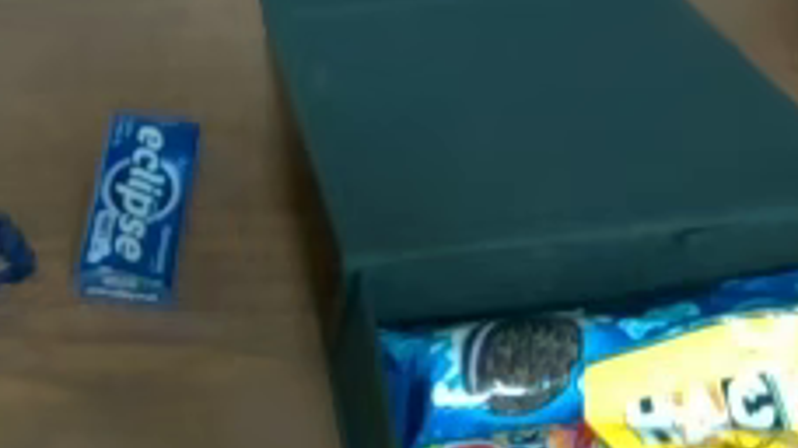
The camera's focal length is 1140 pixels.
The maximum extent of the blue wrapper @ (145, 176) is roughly 7.9 centimeters.
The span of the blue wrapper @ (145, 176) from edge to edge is 3.7 centimeters.
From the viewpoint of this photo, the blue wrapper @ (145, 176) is 46.6 centimeters away.
